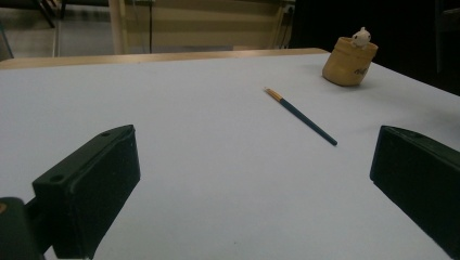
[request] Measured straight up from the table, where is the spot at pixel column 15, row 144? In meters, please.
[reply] about 0.000 m
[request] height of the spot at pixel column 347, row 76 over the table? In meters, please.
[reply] about 0.019 m
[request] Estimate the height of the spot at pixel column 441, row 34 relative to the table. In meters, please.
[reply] about 0.122 m
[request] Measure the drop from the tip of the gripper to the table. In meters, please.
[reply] about 0.092 m
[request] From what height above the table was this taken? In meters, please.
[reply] about 0.160 m
